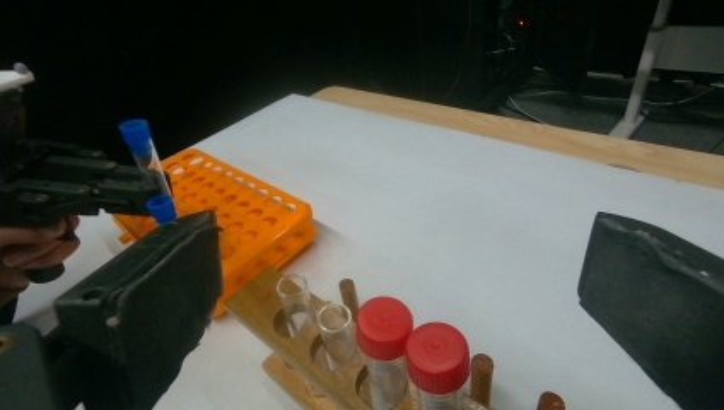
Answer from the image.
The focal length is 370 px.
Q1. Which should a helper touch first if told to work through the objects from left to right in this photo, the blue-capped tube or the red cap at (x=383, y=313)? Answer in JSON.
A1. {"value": "the blue-capped tube"}

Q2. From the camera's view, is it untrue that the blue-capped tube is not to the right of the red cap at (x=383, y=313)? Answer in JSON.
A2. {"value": "no"}

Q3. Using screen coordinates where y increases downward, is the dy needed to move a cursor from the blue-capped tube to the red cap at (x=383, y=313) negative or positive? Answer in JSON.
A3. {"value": "positive"}

